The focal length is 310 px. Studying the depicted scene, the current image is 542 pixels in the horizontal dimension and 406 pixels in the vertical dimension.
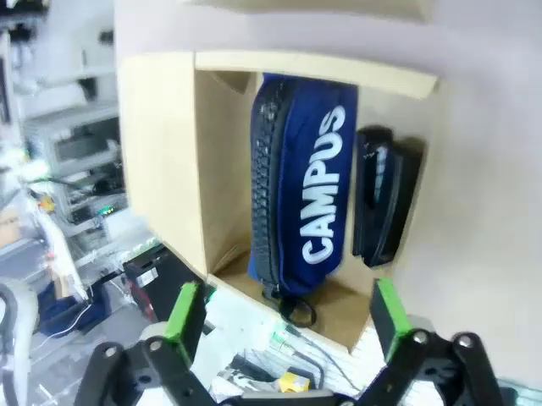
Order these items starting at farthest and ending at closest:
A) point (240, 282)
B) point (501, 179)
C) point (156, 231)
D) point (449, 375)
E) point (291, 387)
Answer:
point (291, 387) > point (156, 231) > point (240, 282) > point (501, 179) > point (449, 375)

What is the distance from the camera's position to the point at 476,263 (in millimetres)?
237

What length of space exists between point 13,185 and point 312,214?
72.34 inches

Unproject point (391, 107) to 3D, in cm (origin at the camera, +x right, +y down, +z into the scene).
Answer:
(10.1, -8.4, 23.2)

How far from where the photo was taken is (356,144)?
10.00 inches

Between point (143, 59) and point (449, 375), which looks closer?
point (449, 375)

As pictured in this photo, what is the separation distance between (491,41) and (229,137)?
9.87 inches

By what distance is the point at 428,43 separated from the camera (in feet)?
0.639

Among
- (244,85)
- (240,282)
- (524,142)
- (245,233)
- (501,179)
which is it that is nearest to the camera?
(524,142)

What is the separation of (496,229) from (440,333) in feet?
0.462

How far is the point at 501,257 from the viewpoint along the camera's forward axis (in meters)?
0.220

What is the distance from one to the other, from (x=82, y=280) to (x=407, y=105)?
2151 millimetres

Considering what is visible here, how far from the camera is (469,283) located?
24.7 centimetres

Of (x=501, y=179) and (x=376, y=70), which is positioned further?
(x=501, y=179)

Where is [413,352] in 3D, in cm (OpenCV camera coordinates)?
(4.8, 4.9, 8.7)

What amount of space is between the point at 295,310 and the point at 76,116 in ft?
5.737

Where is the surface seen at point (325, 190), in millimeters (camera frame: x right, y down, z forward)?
(47, -14, 260)

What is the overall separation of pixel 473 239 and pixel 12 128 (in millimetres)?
1836

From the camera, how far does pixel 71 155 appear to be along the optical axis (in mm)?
1859

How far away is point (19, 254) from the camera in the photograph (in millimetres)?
3684

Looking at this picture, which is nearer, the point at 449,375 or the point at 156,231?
the point at 449,375

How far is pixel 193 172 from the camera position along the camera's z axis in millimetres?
279

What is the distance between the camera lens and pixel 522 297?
0.215m
